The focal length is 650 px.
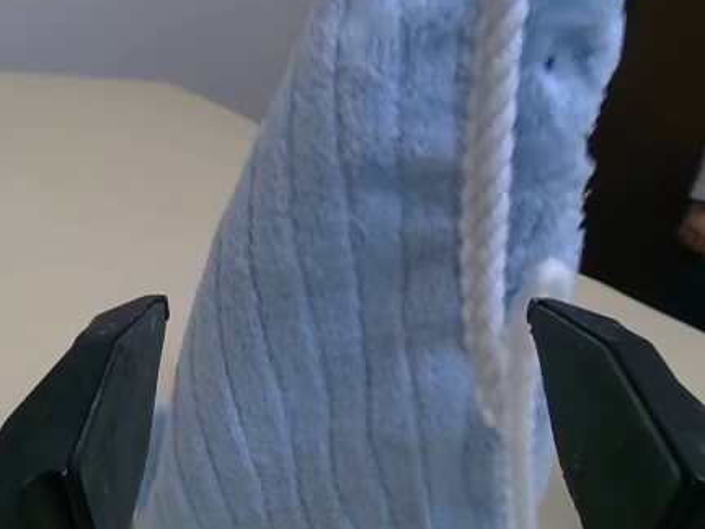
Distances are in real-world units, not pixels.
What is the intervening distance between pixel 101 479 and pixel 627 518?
0.068 m

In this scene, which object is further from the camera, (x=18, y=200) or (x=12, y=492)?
(x=18, y=200)

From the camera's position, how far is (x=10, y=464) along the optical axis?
0.233 feet

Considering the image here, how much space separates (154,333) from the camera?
0.363 feet

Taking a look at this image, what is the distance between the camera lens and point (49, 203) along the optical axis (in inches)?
20.33

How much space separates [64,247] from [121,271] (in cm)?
5.0

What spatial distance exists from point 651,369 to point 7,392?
31.4 centimetres

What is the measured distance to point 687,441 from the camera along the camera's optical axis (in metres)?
0.082

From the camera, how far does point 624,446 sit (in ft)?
0.296

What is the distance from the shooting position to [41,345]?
1.167ft

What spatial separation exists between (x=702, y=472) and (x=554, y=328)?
3.9 centimetres

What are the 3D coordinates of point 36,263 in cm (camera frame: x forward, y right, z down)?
(42.8, -21.9, 0.0)

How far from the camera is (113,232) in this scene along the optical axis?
503 mm

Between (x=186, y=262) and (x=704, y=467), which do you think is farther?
(x=186, y=262)

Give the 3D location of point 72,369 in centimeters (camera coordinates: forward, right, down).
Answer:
(8.7, -3.9, 1.5)

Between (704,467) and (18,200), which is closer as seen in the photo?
(704,467)

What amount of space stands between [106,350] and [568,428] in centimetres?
7.3

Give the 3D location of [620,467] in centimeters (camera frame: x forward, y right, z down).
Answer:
(9.1, 3.6, 2.7)

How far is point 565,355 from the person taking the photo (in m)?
0.109

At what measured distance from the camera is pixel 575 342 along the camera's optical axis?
107 mm
